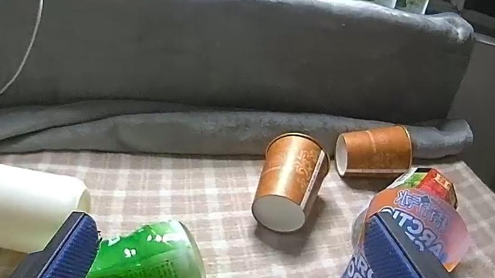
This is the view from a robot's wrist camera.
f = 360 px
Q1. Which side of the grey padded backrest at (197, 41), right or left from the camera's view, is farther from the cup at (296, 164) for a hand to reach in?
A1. left

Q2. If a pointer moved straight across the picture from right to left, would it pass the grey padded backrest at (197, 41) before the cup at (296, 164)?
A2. no

